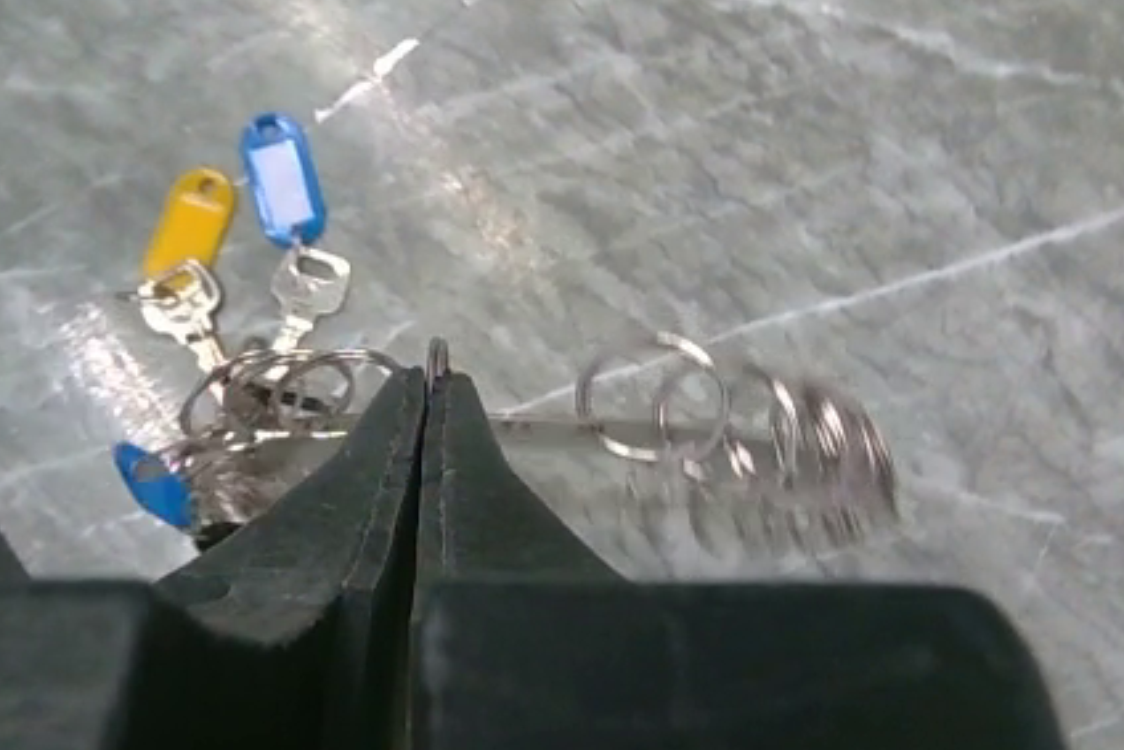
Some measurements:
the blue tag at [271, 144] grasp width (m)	0.022
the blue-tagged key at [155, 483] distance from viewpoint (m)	0.339
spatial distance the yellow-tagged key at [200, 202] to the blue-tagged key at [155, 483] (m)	0.095
